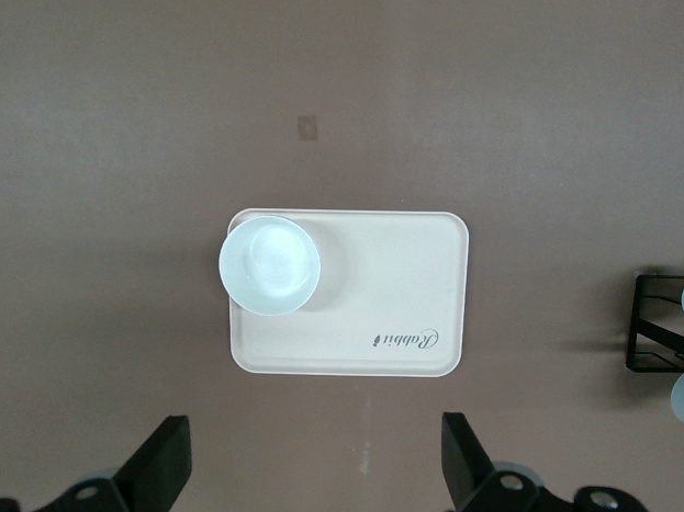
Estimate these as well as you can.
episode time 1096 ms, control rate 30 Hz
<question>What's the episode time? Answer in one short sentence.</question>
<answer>The episode time is 1096 ms.</answer>
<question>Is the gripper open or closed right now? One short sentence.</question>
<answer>The gripper is open, with its two black fingers spread apart.</answer>
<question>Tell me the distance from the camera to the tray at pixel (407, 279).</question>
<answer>Its depth is about 56.0 cm.</answer>
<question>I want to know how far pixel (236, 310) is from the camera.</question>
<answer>Roughly 57.2 cm from the viewpoint.</answer>
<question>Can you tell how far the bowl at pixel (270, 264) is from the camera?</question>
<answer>I'd say 54.1 cm.</answer>
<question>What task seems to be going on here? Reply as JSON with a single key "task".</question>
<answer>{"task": "placing or picking up a round container on a flat surface"}</answer>
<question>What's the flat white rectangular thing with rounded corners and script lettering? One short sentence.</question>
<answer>It looks like a white tray with "Rabbit" printed on it.</answer>
